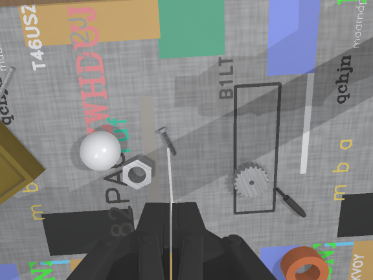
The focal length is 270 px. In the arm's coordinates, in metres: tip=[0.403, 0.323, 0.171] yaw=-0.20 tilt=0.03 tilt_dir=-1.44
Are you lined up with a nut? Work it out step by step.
Nut: pixel (137, 180)
Where the gripper would land: (169, 126)
Offset right in the picture ≈ -0.037 m
Offset up in the picture ≈ -0.062 m
Picture right, in the arm's axes = (cos(yaw), sin(yaw)) = (cos(-0.20), sin(-0.20)) = (0.980, -0.199)
Picture up, in the arm's axes = (-sin(yaw), cos(yaw)) = (0.199, 0.980)
Move = offset right × picture right + offset up × picture up = -0.037 × (0.980, -0.199) + (-0.062) × (0.199, 0.980) = (-0.049, -0.053) m
New position = tip + move = (0.403, 0.323) + (-0.049, -0.053) = (0.354, 0.270) m
Length of the move = √((-0.049)² + (-0.053)²) = 0.072 m
Lined up (within 0.02 m)? 0.072 ≥ 0.02, so no
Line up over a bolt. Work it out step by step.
Bolt: pixel (167, 140)
Where the gripper would land: (169, 126)
Offset right in the picture ≈ -0.002 m
Offset up in the picture ≈ -0.014 m
Picture right, in the arm's axes = (cos(yaw), sin(yaw)) = (cos(-0.20), sin(-0.20)) = (0.980, -0.199)
Picture up, in the arm's axes = (-sin(yaw), cos(yaw)) = (0.199, 0.980)
Move = offset right × picture right + offset up × picture up = -0.002 × (0.980, -0.199) + (-0.014) × (0.199, 0.980) = (-0.005, -0.013) m
New position = tip + move = (0.403, 0.323) + (-0.005, -0.013) = (0.398, 0.310) m
Length of the move = √((-0.005)² + (-0.013)²) = 0.014 m
Lined up before moving (within 0.02 m)? 0.014 < 0.02, so yes
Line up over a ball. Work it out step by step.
Ball: pixel (99, 150)
Where the gripper would land: (169, 126)
Offset right in the picture ≈ -0.070 m
Offset up in the picture ≈ -0.014 m
Picture right, in the arm's axes = (cos(yaw), sin(yaw)) = (cos(-0.20), sin(-0.20)) = (0.980, -0.199)
Picture up, in the arm's axes = (-sin(yaw), cos(yaw)) = (0.199, 0.980)
Move = offset right × picture right + offset up × picture up = -0.070 × (0.980, -0.199) + (-0.014) × (0.199, 0.980) = (-0.071, 0.000) m
New position = tip + move = (0.403, 0.323) + (-0.071, 0.000) = (0.332, 0.323) m
Length of the move = √((-0.071)² + 0.000²) = 0.071 m
Lined up before moving (within 0.02 m)? 0.071 ≥ 0.02, so no
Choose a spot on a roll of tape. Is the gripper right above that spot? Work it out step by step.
Roll of tape: pixel (308, 276)
Where the gripper would land: (169, 126)
Offset right in the picture ≈ 0.185 m
Offset up in the picture ≈ -0.204 m
Picture right, in the arm's axes = (cos(yaw), sin(yaw)) = (cos(-0.20), sin(-0.20)) = (0.980, -0.199)
Picture up, in the arm's axes = (-sin(yaw), cos(yaw)) = (0.199, 0.980)
Move = offset right × picture right + offset up × picture up = 0.185 × (0.980, -0.199) + (-0.204) × (0.199, 0.980) = (0.141, -0.237) m
New position = tip + move = (0.403, 0.323) + (0.141, -0.237) = (0.544, 0.086) m
Length of the move = √(0.141² + (-0.237)²) = 0.276 m
Lined up (within 0.02 m)? 0.276 ≥ 0.02, so no
